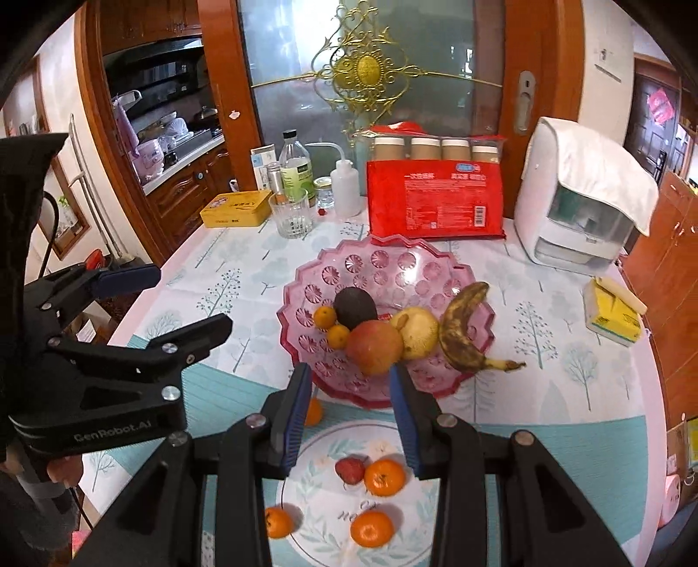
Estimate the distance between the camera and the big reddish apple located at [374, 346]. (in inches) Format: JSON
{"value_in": 11.3}
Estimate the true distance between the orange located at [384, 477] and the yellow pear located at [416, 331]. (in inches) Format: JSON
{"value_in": 6.6}
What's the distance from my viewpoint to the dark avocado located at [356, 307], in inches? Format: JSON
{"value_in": 13.7}
